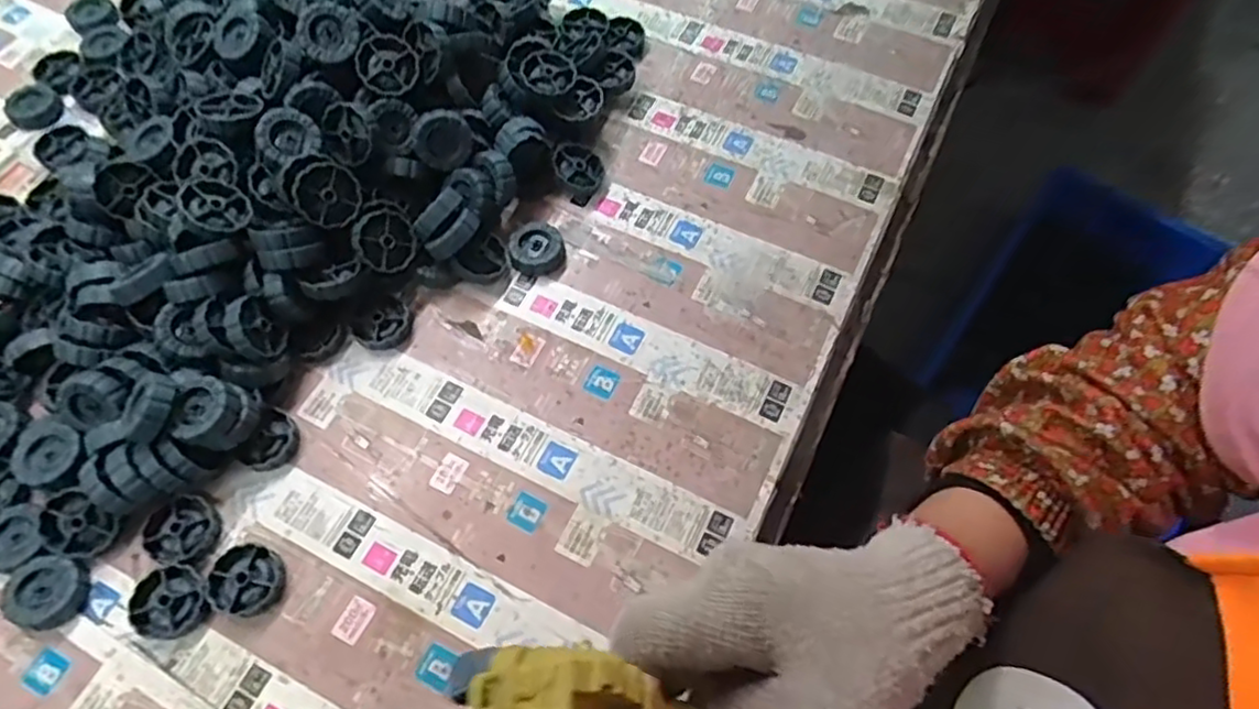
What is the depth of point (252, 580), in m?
0.40
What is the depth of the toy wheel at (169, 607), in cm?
40.1
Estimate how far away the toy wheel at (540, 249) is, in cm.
50.3
